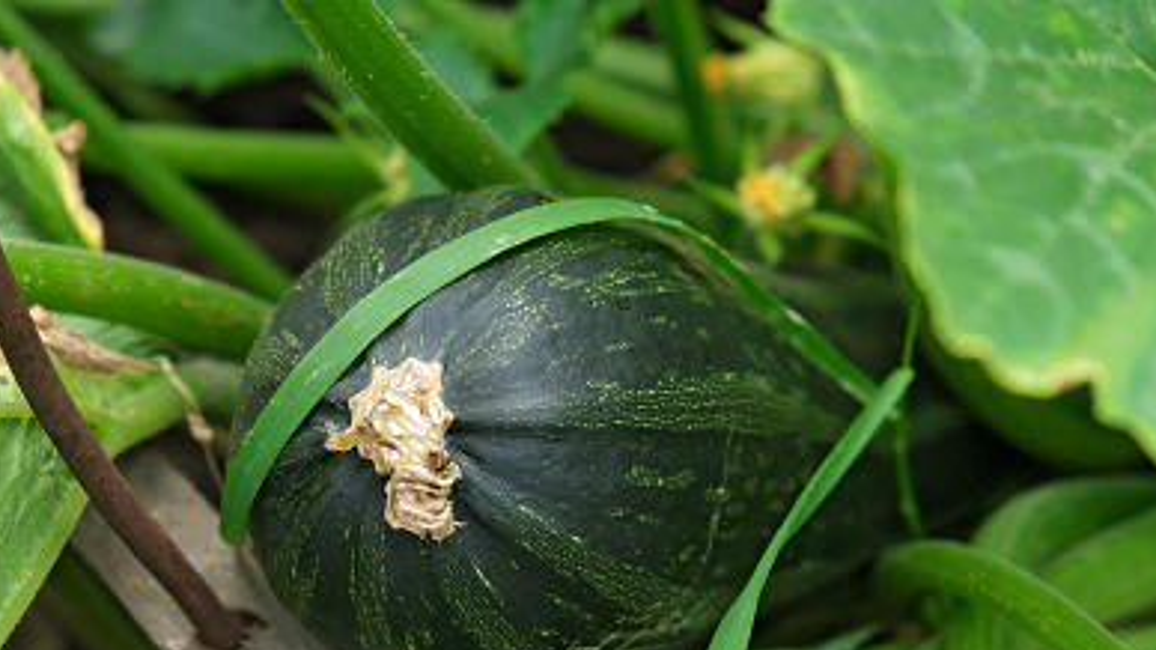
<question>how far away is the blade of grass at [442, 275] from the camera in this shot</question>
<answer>53.3 cm</answer>
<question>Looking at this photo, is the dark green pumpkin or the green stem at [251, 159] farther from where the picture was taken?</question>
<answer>the green stem</answer>
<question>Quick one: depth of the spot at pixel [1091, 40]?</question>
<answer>49.2 cm</answer>
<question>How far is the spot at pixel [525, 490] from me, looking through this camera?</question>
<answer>53.4 cm</answer>
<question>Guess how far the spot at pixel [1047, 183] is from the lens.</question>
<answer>45.2 cm</answer>
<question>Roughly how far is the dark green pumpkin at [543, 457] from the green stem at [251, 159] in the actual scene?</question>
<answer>29.2 cm</answer>
